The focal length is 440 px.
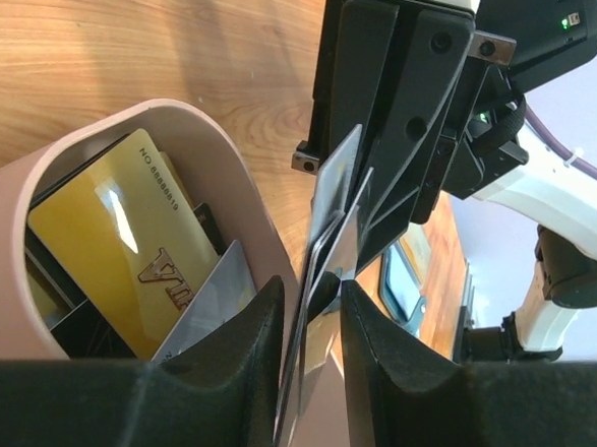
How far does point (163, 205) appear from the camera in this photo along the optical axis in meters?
0.154

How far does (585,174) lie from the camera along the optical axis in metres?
0.365

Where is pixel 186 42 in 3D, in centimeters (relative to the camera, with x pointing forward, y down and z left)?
(22.9, -9.4, 5.7)

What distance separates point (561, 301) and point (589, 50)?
1.020 ft

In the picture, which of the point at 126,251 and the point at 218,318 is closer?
the point at 126,251

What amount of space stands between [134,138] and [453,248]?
0.790 m

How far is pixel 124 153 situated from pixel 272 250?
0.234 ft

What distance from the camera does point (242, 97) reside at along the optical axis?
26.8 centimetres

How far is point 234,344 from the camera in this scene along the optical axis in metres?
0.087

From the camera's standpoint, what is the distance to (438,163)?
0.672 ft

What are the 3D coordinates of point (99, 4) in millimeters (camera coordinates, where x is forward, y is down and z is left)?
(183, -90, 81)

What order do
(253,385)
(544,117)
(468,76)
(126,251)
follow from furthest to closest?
(544,117) → (468,76) → (126,251) → (253,385)

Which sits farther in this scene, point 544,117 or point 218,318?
point 544,117

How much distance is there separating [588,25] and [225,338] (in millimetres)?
235

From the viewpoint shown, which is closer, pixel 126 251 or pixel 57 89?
pixel 126 251

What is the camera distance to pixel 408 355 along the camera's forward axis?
80 millimetres

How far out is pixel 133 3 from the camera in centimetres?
20.0

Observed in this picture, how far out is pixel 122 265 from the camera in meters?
0.135

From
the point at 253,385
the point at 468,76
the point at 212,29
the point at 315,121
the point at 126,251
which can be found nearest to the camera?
the point at 253,385

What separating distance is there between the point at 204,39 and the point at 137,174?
0.131 m

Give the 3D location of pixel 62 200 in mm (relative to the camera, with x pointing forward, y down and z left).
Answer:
(120, -6, 63)

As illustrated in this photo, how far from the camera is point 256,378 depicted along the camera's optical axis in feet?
0.236

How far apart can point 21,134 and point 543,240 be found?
0.488m
